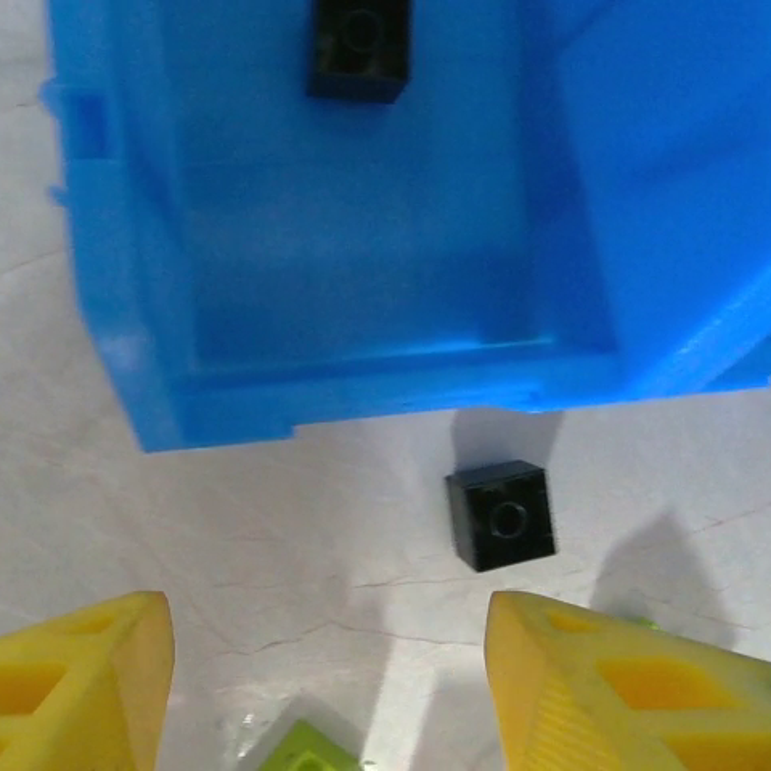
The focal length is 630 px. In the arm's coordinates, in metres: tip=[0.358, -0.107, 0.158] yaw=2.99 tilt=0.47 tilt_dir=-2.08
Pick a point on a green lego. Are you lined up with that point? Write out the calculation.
Green lego: at (309, 746)
Going straight down, the gripper lands at: (258, 477)
Error right in the picture ≈ 0.017 m
Error up in the picture ≈ -0.097 m
Picture right, in the arm's axes = (cos(yaw), sin(yaw)) = (cos(2.99), sin(2.99)) = (-0.989, 0.151)
Picture up, in the arm's axes = (-sin(yaw), cos(yaw)) = (-0.151, -0.989)
Move = error right · picture right + error up · picture up = 0.017 · (-0.989, 0.151) + (-0.097) · (-0.151, -0.989) = (-0.002, 0.099) m
Target = tip + move = (0.358, -0.107) + (-0.002, 0.099) = (0.356, -0.008) m
Distance to move = √((-0.002)² + 0.099²) = 0.099 m
Lined up (within 0.02 m)? 0.099 ≥ 0.02, so no
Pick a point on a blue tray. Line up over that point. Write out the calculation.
Blue tray: at (591, 212)
Going straight down, the gripper lands at: (258, 477)
Error right in the picture ≈ 0.099 m
Error up in the picture ≈ 0.086 m
Picture right, in the arm's axes = (cos(yaw), sin(yaw)) = (cos(2.99), sin(2.99)) = (-0.989, 0.151)
Picture up, in the arm's axes = (-sin(yaw), cos(yaw)) = (-0.151, -0.989)
Move = error right · picture right + error up · picture up = 0.099 · (-0.989, 0.151) + 0.086 · (-0.151, -0.989) = (-0.111, -0.070) m
Target = tip + move = (0.358, -0.107) + (-0.111, -0.070) = (0.247, -0.177) m
Distance to move = √((-0.111)² + (-0.070)²) = 0.131 m
Lined up to begin with (within 0.02 m)? 0.131 ≥ 0.02, so no
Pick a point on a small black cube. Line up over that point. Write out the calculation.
Small black cube: at (498, 501)
Going straight down, the gripper lands at: (258, 477)
Error right in the picture ≈ 0.082 m
Error up in the picture ≈ -0.008 m
Picture right, in the arm's axes = (cos(yaw), sin(yaw)) = (cos(2.99), sin(2.99)) = (-0.989, 0.151)
Picture up, in the arm's axes = (-sin(yaw), cos(yaw)) = (-0.151, -0.989)
Move = error right · picture right + error up · picture up = 0.082 · (-0.989, 0.151) + (-0.008) · (-0.151, -0.989) = (-0.080, 0.020) m
Target = tip + move = (0.358, -0.107) + (-0.080, 0.020) = (0.278, -0.087) m
Distance to move = √((-0.080)² + 0.020²) = 0.082 m
Lined up to begin with (within 0.02 m)? 0.082 ≥ 0.02, so no
